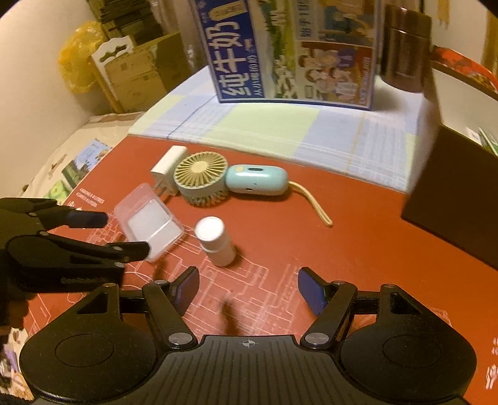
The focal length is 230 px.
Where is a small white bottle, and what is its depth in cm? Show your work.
Pixel: (215, 241)
Opposite edges: (201, 248), (229, 234)
Span in the image = √((229 - 201)² + (248 - 234)²) = 31 px
Physical span ≈ 2.6 cm
Depth = focal length · physical span / span in the image = 230 · 2.6 / 31 = 19.3 cm
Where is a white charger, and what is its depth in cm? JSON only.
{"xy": [168, 170], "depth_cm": 25.7}
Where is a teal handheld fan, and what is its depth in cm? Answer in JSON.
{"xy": [202, 178], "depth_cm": 24.6}
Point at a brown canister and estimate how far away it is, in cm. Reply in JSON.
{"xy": [405, 47], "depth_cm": 29.3}
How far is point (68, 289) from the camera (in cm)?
10.5
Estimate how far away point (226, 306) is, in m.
0.194
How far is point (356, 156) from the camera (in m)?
0.272
